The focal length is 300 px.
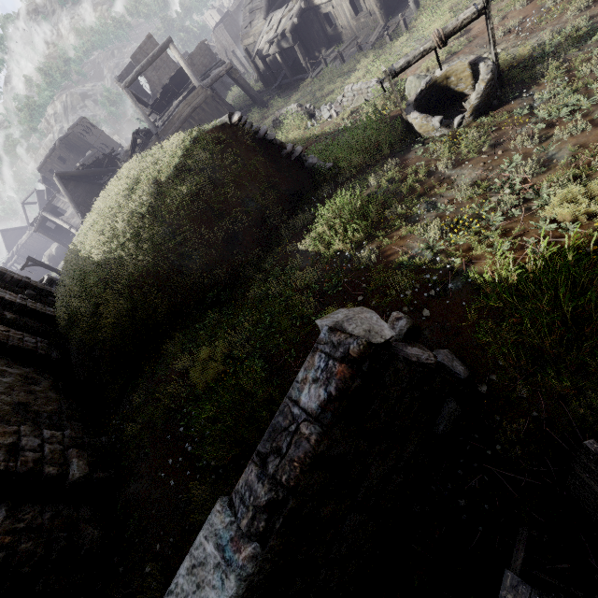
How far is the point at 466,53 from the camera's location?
9.59 meters

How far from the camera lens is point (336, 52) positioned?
751 inches

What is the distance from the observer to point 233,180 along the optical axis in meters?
7.61

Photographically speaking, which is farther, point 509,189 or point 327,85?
point 327,85

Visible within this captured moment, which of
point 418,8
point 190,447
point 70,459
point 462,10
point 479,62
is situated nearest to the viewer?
point 190,447

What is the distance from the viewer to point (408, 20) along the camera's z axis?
15773 mm

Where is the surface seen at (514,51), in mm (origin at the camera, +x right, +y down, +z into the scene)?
(5847, -6709, 8117)

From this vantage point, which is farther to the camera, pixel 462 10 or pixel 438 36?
pixel 462 10

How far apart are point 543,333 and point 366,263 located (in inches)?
123

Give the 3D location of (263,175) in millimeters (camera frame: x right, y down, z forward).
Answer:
(-922, -3259, 7871)

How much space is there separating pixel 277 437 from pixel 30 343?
10038 mm

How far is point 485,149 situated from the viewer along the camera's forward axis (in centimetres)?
604

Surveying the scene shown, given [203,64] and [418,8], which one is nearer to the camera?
[418,8]

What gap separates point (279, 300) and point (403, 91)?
9.35m

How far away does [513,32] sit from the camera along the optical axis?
899 centimetres

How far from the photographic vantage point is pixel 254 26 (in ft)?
76.9

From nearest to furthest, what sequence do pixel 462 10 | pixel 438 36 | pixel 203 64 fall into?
pixel 438 36
pixel 462 10
pixel 203 64

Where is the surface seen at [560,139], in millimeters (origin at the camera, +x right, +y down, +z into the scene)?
(4592, -2801, 5258)

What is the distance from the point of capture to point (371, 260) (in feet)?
18.8

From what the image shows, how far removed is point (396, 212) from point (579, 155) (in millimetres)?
2864

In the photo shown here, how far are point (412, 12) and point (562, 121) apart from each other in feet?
51.7

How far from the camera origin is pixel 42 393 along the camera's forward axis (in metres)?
7.05

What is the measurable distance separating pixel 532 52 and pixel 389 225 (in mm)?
6494
